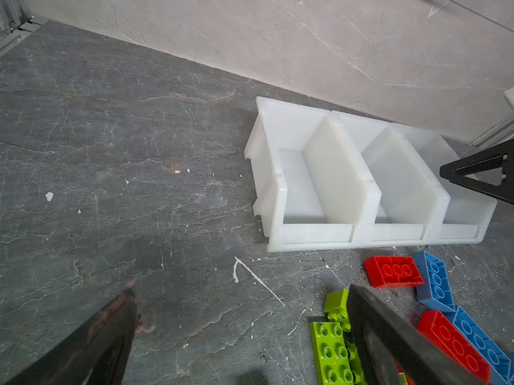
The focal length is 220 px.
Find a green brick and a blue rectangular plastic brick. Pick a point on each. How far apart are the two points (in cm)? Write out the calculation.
Green brick: at (330, 351), depth ≈ 20.4 cm
Blue rectangular plastic brick: at (434, 295), depth ≈ 27.1 cm
Offset across the image ≈ 15.6 cm
Depth offset = 27.1 - 20.4 = 6.7 cm
Total distance = √(offset across the image² + depth offset²) = √(15.6² + 6.7²) = 17.0 cm
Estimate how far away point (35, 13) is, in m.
0.406
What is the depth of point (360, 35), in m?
0.452
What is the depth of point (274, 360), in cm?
19.9
